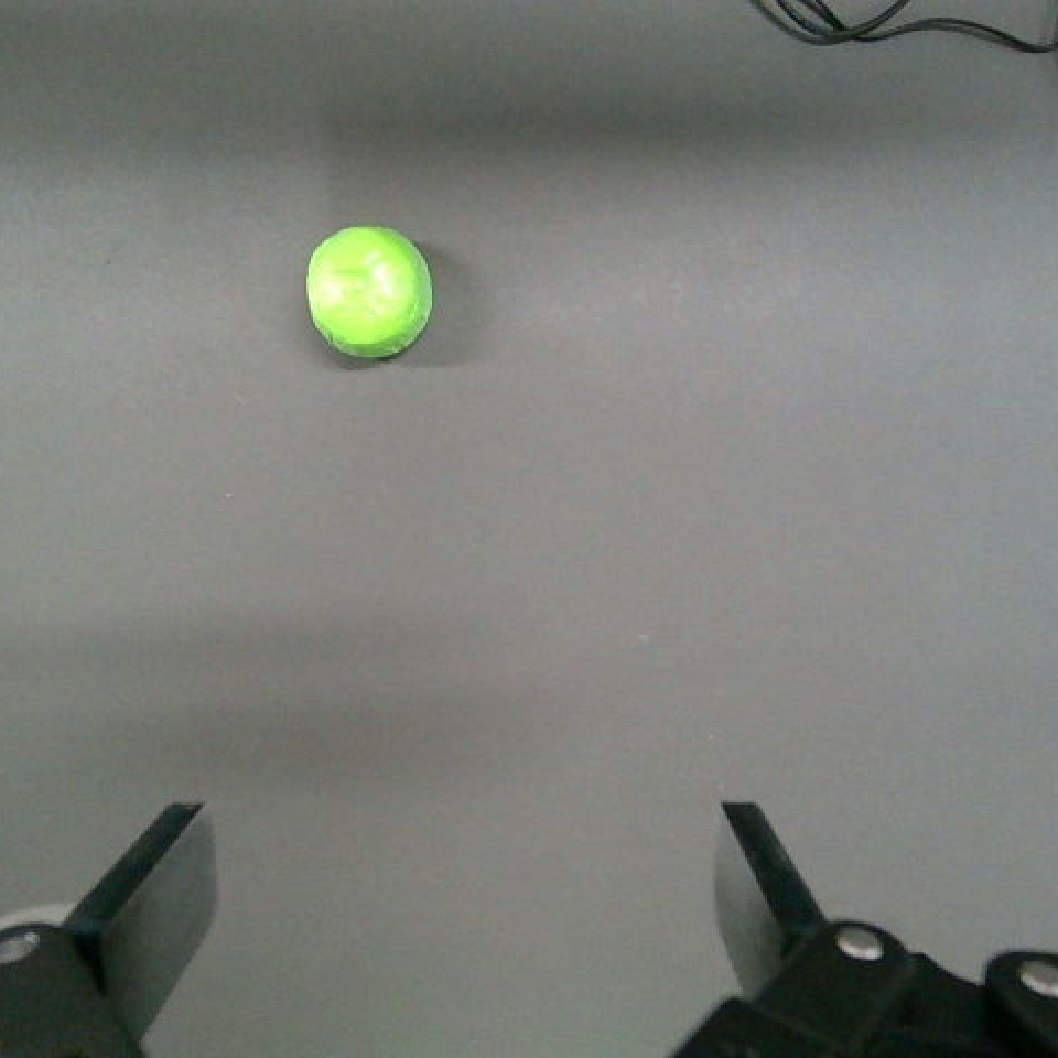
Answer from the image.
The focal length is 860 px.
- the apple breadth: 2.9 in
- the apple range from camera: 18.6 in
